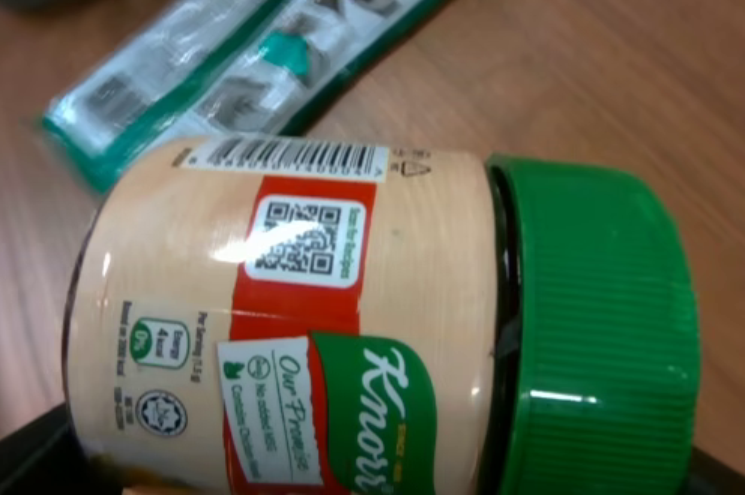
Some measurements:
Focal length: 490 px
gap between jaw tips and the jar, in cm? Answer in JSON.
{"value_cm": 4.2}

